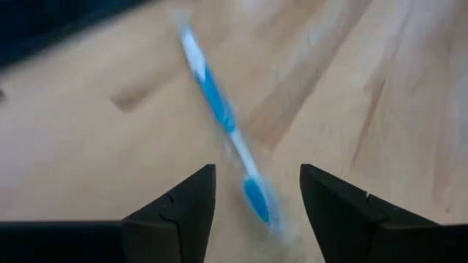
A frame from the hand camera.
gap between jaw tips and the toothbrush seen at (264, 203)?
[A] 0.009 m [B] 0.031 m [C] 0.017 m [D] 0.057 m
B
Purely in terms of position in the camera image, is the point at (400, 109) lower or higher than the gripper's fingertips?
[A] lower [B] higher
B
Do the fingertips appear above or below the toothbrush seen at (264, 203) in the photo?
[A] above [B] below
A
